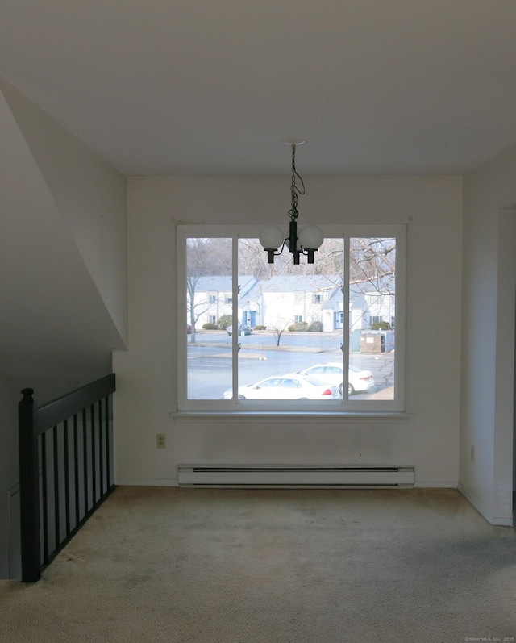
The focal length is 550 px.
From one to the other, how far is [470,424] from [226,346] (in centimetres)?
197

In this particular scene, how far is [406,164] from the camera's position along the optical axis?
3.92 meters

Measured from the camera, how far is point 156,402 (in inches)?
175

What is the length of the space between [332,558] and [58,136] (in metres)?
2.85

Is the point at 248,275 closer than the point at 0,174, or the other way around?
the point at 0,174

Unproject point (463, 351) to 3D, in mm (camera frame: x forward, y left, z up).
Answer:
(4285, -1606, -233)

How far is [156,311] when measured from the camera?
442cm

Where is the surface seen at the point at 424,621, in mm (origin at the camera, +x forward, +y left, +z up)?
(2596, -786, -1416)

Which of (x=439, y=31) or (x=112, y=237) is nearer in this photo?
(x=439, y=31)

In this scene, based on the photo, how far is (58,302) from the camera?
370cm

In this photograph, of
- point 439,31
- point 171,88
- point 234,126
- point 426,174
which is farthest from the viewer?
point 426,174

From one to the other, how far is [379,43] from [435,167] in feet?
7.10

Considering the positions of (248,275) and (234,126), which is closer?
(234,126)

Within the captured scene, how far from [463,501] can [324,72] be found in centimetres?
328

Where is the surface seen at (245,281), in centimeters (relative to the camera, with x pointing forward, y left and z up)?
(445, 10, 33)

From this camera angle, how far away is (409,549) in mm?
3346

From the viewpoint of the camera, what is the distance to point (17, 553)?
199 inches

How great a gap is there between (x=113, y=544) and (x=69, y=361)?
1728mm

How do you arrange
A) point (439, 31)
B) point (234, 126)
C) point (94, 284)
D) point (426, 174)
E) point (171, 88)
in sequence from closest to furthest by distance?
1. point (439, 31)
2. point (171, 88)
3. point (234, 126)
4. point (94, 284)
5. point (426, 174)

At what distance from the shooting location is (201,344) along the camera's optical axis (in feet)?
14.7

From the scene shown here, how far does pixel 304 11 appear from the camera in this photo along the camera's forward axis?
5.84 feet

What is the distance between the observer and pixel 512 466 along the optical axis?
3748mm

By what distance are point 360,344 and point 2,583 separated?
2.92 metres
